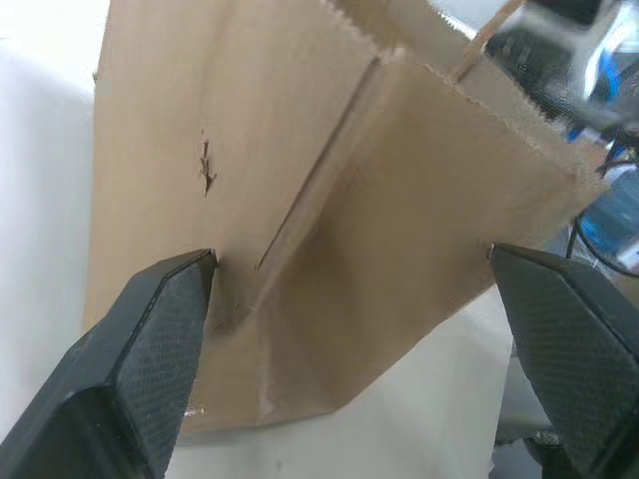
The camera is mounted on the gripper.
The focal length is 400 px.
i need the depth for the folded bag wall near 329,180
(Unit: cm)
7.2 centimeters
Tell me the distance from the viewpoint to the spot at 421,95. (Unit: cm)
6.6 centimeters
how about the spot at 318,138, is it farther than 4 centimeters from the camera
Yes
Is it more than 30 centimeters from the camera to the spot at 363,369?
No
